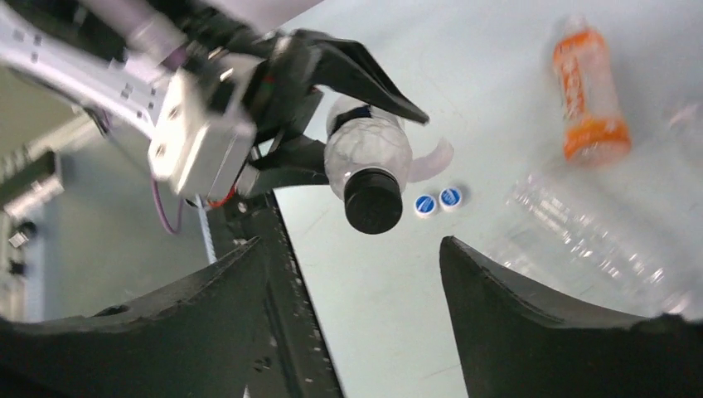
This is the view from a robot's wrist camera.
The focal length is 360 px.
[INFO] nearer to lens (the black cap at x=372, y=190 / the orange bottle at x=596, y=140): The black cap.
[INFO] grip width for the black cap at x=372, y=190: 2.8 cm.
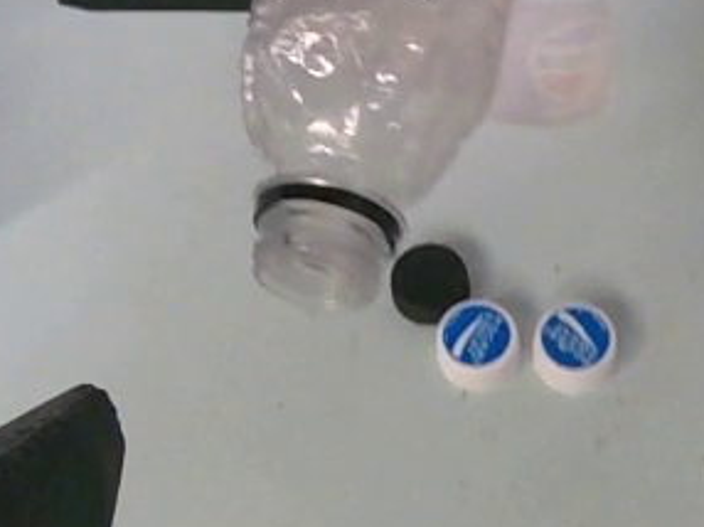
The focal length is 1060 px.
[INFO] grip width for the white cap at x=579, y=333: 2.9 cm.
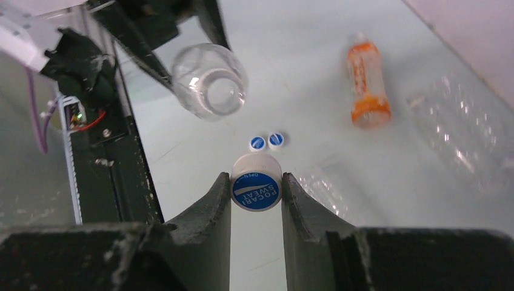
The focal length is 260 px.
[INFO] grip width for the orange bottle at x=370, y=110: 5.5 cm.
